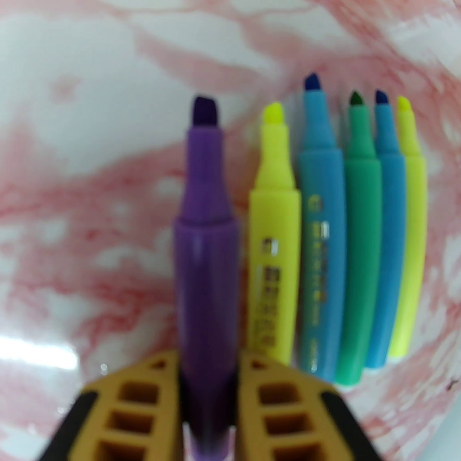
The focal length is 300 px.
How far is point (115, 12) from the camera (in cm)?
7.4
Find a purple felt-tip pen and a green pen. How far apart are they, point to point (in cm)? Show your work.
Purple felt-tip pen: at (205, 231), depth ≈ 5.6 cm
Green pen: at (362, 164), depth ≈ 8.9 cm
Difference in the image plane ≈ 5.4 cm
Depth difference = 8.9 - 5.6 = 3.3 cm
Total distance = sqrt(difference in the image plane^2 + depth difference^2) = sqrt(5.4^2 + 3.3^2) = 6.3 cm
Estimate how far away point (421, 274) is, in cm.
10.3
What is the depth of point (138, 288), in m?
0.088
